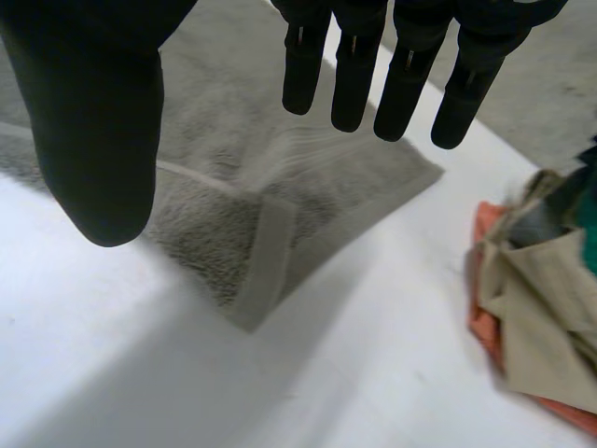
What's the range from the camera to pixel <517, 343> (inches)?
The camera is 9.7 in from pixel <517, 343>.
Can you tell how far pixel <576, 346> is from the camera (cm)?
Around 23.1 cm.
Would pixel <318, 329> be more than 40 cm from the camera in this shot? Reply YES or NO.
NO
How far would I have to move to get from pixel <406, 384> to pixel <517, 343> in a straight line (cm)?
I'd say 8.2 cm.
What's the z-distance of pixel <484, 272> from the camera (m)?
I'd say 0.279 m.
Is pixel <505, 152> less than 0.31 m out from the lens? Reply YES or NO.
NO
